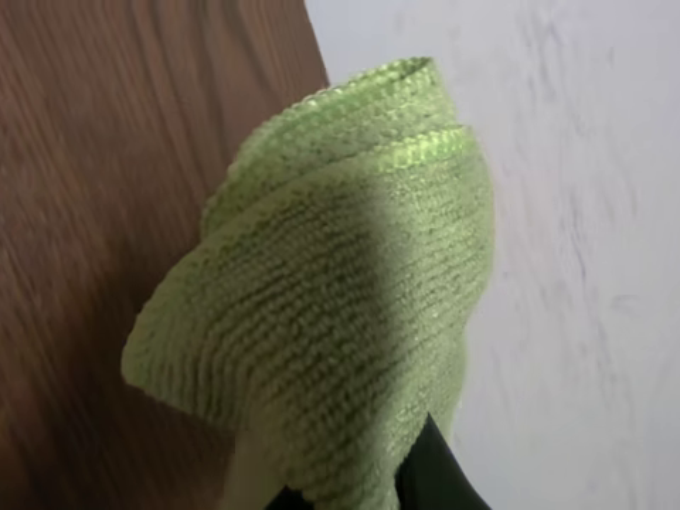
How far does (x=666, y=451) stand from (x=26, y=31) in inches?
20.26

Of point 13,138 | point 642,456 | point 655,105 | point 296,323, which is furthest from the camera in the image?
point 642,456

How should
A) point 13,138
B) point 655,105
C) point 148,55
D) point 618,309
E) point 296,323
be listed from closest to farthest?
point 296,323 → point 13,138 → point 148,55 → point 655,105 → point 618,309

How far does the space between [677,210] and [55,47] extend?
38.4 centimetres

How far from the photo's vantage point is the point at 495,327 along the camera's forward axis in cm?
38.9

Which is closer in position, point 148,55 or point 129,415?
point 129,415

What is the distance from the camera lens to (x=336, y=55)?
0.355 metres

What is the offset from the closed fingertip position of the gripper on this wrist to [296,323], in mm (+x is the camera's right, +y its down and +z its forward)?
(-13, -23, -22)

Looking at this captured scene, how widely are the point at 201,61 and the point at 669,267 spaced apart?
1.155 ft

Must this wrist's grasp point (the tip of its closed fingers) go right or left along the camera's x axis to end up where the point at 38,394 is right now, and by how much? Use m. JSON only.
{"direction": "left", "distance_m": 0.113}

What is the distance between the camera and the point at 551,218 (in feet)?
1.137

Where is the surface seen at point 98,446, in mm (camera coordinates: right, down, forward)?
(-93, 74, 183)

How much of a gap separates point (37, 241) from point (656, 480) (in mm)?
492

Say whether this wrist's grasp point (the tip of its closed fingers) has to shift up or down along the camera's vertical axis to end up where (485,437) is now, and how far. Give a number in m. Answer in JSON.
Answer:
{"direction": "down", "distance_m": 0.139}

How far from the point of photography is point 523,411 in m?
0.406

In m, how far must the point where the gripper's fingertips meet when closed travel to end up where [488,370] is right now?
0.341

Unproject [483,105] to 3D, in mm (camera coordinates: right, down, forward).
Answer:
(108, -112, 337)

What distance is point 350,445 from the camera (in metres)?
0.070

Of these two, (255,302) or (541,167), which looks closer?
(255,302)

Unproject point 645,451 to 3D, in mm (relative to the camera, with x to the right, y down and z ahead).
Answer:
(269, 173, 381)

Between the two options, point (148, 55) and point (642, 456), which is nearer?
point (148, 55)

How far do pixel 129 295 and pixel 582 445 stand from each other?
0.398m

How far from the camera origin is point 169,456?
0.206m

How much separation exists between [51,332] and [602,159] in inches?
13.63

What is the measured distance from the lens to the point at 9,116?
175 mm

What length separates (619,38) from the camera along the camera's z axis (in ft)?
0.972

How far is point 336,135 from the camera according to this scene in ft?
0.282
